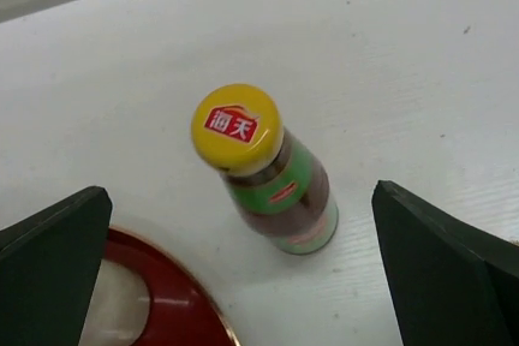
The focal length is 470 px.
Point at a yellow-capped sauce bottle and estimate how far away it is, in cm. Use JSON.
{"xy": [273, 177], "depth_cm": 19.0}
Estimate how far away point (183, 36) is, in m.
0.422
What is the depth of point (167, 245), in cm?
35.5
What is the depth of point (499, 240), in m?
0.094
